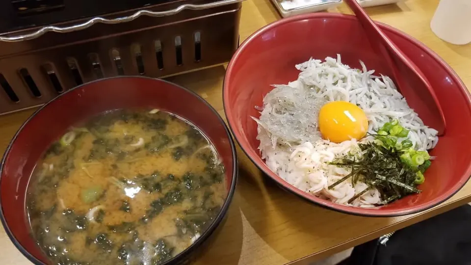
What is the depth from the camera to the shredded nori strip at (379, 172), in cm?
23.7
